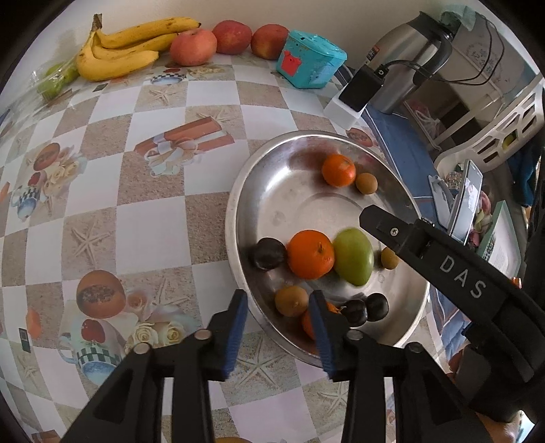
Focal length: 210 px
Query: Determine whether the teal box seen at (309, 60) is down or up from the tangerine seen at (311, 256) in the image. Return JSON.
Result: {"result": "up"}
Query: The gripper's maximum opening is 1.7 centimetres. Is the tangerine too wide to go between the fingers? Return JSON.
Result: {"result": true}
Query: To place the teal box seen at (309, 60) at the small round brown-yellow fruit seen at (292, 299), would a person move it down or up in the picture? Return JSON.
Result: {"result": "down"}
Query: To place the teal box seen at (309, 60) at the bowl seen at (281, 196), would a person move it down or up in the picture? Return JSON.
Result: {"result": "down"}
